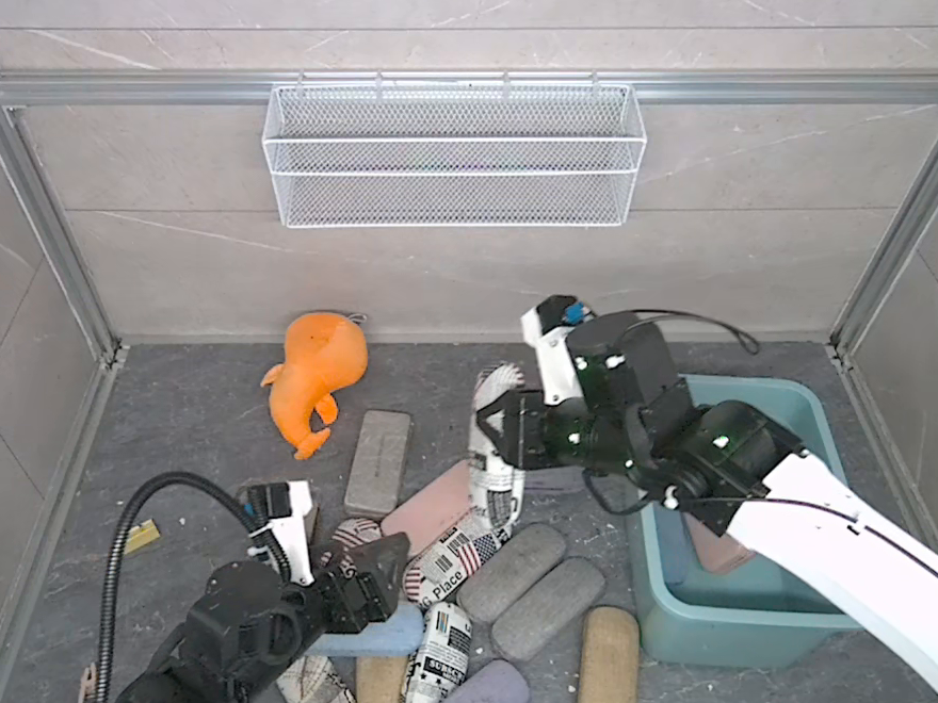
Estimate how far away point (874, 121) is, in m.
0.992
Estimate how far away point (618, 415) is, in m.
0.565
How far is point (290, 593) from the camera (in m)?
0.663
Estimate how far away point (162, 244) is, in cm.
112.9
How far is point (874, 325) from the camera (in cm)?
122.3
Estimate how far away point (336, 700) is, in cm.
84.1
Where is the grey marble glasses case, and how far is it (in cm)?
(387, 434), 108.2 cm
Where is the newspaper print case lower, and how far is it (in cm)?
(443, 660), 86.0 cm
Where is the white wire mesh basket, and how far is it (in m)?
(337, 163), 0.901 m
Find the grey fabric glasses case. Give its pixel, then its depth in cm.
(560, 599), 91.6 cm
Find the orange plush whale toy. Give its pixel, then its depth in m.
(324, 354), 1.114 m
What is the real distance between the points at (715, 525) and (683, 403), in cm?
9.1
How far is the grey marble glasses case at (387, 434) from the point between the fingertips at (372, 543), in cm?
33.1
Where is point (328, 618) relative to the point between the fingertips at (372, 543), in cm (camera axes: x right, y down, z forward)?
-3.0, 4.9, -9.2
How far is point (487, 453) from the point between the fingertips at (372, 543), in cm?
14.9
